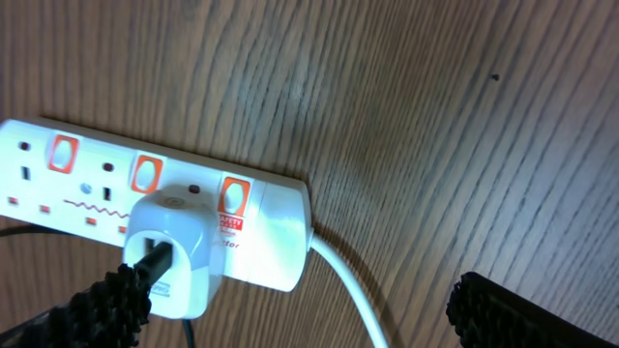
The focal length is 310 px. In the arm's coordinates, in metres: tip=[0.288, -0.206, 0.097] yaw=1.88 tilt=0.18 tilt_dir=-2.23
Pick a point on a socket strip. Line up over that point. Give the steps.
Socket strip: at (78, 173)
Spot straight below the gripper: (325, 181)
Gap right in the image ≈ -0.149 m
Gap up in the image ≈ 0.006 m
Image right, in the arm's axes = (cos(yaw), sin(yaw)) = (cos(1.88), sin(1.88)) = (-0.304, 0.953)
Image up, in the arm's axes = (-sin(yaw), cos(yaw)) = (-0.953, -0.304)
Move = gap right × image right + gap up × image up = -0.149 × (-0.304, 0.953) + 0.006 × (-0.953, -0.304) = (0.040, -0.144) m
Goal = tip + move = (0.288, -0.206) + (0.040, -0.144) = (0.328, -0.350) m
Distance to move = √(0.040² + (-0.144)²) = 0.149 m
Lined up before moving (within 0.02 m)? 0.149 ≥ 0.02, so no
